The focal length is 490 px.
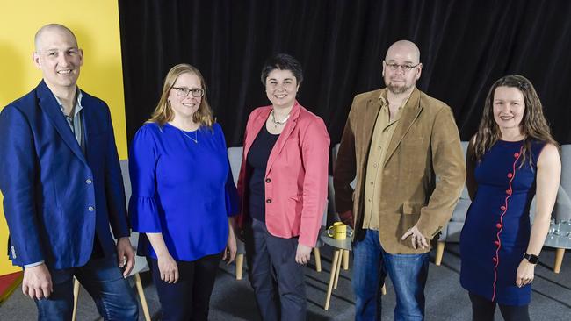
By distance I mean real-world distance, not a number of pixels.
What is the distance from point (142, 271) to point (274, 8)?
7.46ft

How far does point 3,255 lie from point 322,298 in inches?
87.5

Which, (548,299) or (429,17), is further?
(429,17)

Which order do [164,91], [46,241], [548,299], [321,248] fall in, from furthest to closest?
[321,248]
[548,299]
[164,91]
[46,241]

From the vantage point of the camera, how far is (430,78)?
439 cm

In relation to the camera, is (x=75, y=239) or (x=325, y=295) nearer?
(x=75, y=239)

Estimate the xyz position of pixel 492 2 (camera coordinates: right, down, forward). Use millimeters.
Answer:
(1844, -1413, 4324)

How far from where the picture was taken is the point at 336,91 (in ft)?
14.1

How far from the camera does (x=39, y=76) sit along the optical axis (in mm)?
3146

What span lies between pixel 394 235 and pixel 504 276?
454 millimetres

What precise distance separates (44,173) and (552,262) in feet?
12.4

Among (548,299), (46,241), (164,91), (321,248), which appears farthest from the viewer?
(321,248)

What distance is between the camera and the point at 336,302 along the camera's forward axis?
10.3 ft

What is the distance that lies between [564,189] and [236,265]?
9.21 ft

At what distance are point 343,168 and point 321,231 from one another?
1201 millimetres

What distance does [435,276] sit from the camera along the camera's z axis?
355 cm

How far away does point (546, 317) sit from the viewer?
2963 mm

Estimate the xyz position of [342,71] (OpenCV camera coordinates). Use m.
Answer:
(0.50, -0.78, 4.27)

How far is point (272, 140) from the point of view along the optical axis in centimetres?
210

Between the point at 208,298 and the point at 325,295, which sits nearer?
the point at 208,298

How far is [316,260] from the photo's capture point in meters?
3.63

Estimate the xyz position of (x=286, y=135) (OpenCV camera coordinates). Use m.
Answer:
(0.01, -0.11, 2.04)

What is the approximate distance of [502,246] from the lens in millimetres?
1939
